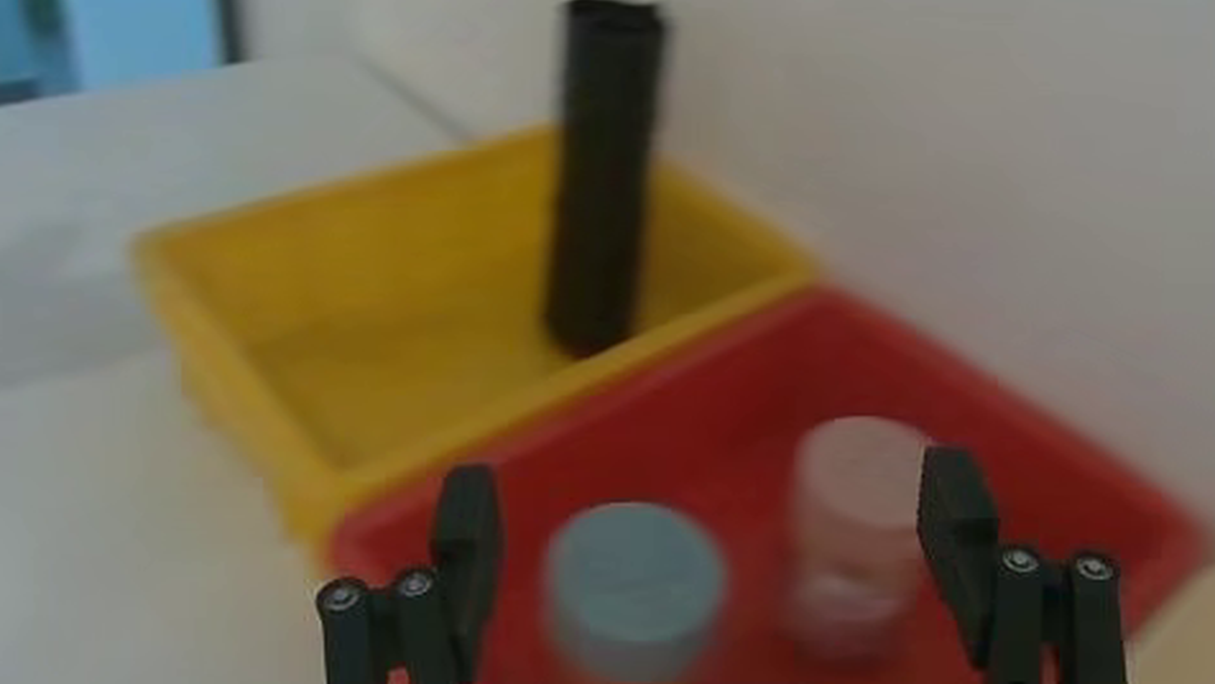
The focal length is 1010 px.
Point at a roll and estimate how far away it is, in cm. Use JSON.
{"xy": [606, 172], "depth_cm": 42.3}
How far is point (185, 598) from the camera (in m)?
0.363
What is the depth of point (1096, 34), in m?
0.330
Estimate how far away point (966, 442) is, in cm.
39.2
